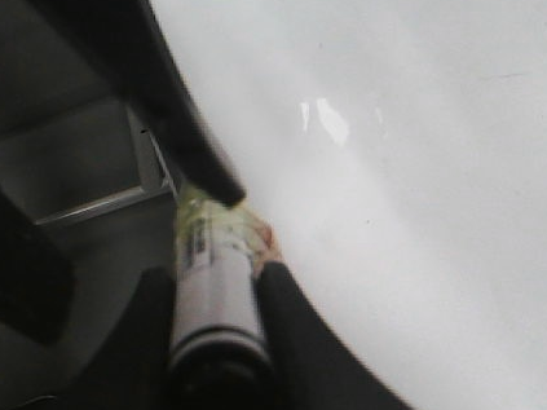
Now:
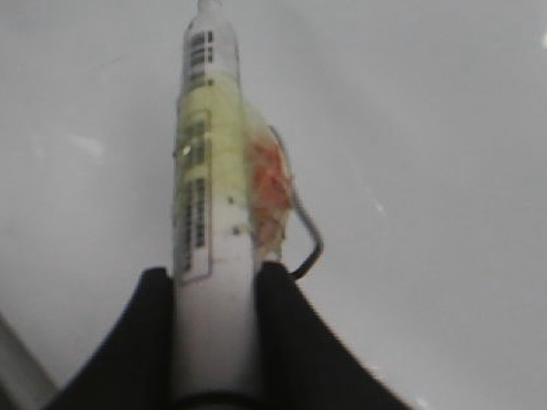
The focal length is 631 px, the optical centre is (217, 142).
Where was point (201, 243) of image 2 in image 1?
moved
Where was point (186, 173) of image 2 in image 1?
moved
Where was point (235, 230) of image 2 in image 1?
moved
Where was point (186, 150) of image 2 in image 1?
moved
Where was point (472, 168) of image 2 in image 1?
out of view
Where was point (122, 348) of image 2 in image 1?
on the gripper
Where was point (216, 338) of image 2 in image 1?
moved
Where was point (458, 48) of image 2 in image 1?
out of view
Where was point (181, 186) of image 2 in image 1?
moved
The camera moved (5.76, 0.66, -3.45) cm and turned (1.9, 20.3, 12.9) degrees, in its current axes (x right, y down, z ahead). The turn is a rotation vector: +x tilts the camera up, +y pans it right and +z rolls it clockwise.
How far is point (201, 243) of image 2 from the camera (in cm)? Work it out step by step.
Match in image 1: it moved, so can't triangulate
Depth ≈ 10.6 cm
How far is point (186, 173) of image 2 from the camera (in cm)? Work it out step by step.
Match in image 1: it moved, so can't triangulate
Depth ≈ 12.1 cm
